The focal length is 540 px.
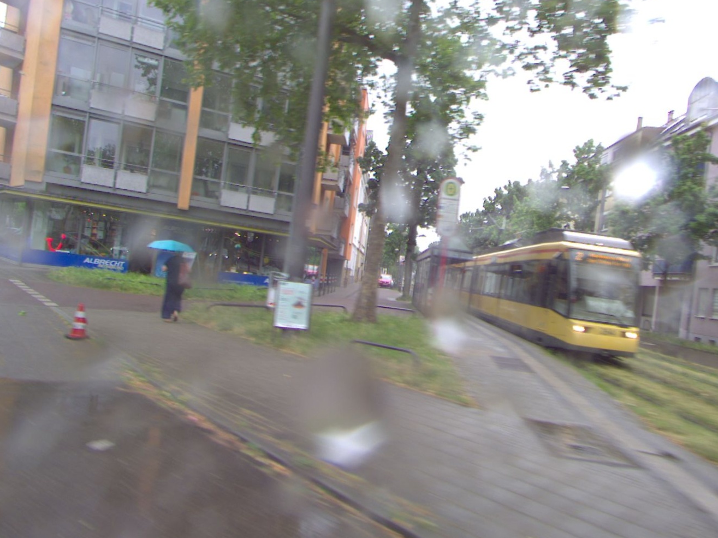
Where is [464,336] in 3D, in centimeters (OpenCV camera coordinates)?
(269, 167, 1349)

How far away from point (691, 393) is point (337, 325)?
7.40 metres

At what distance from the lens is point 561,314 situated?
13.2 m

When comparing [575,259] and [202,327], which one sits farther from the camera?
[575,259]

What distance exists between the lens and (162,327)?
11155 millimetres

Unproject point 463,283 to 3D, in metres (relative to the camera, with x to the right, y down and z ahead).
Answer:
(5.69, 0.76, 28.75)

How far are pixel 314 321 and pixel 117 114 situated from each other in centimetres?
1415

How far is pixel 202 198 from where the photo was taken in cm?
2326

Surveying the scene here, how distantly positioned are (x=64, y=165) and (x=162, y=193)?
3.46 meters

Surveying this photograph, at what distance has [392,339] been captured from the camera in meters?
11.5

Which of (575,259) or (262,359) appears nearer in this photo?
(262,359)

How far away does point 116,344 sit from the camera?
8.53 m

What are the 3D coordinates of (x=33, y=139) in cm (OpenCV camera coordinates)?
(-1178, -450, 2101)

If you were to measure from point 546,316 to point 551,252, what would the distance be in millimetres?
1702

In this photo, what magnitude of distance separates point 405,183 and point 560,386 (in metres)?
24.4

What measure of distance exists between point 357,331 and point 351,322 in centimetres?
96

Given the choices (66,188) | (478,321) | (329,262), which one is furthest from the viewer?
(329,262)

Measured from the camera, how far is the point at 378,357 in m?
8.88

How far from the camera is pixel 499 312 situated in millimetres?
18966

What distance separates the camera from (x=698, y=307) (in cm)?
2829

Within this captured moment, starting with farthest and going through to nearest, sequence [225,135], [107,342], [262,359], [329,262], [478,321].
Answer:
[329,262]
[225,135]
[478,321]
[262,359]
[107,342]

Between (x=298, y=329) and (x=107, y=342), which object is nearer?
(x=107, y=342)

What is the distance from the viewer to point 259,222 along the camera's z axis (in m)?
24.2
